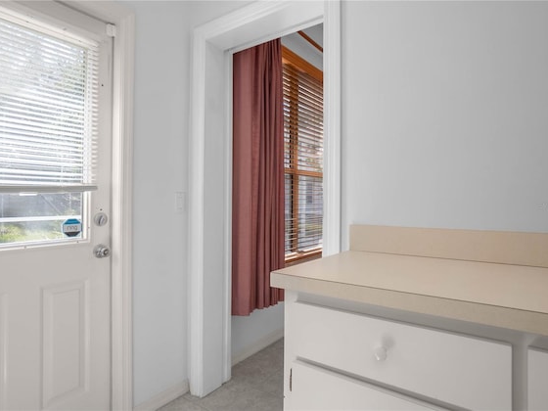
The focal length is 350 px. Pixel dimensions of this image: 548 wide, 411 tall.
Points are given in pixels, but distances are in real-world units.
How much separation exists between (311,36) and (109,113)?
2.01 metres

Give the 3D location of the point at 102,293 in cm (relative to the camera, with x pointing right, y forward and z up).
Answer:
(-83, 164, -42)

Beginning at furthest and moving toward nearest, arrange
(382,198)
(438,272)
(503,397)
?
(382,198) → (438,272) → (503,397)

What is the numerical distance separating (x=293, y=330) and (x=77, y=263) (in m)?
1.16

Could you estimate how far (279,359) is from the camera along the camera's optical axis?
246 centimetres

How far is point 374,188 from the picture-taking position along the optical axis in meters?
1.33

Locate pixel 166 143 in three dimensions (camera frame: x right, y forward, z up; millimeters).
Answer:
(-583, 1864, 337)

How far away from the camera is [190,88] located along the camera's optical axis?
1.98 metres

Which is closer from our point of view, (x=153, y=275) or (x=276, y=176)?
(x=153, y=275)

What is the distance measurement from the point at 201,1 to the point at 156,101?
25.6 inches

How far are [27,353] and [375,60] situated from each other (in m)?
1.81

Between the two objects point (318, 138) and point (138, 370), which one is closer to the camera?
point (138, 370)

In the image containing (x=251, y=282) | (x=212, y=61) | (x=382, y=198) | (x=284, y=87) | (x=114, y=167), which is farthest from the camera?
(x=284, y=87)

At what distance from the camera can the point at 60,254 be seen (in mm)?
1479

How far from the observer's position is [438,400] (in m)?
0.69

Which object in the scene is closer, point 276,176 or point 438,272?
point 438,272

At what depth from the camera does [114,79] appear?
1635mm

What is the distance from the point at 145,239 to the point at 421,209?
1297 mm

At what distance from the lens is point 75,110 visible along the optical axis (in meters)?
1.51

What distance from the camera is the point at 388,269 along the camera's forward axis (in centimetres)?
94

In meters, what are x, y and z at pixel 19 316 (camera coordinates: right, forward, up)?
(-1.02, 1.36, -0.45)

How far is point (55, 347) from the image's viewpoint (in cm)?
147

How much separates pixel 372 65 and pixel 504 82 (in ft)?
1.45
